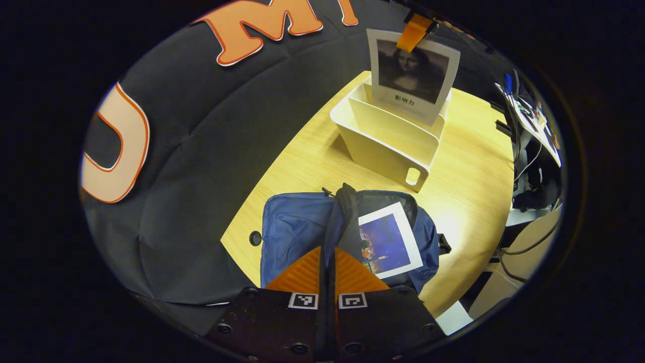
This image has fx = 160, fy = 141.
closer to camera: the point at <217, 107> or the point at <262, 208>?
point at <217, 107>
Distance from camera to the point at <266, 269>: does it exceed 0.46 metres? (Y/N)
N.
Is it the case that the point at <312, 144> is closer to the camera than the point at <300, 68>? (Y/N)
N.
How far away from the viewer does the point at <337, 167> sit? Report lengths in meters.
0.481
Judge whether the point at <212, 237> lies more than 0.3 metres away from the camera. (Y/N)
Y.
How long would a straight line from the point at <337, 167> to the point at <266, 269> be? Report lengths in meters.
0.377
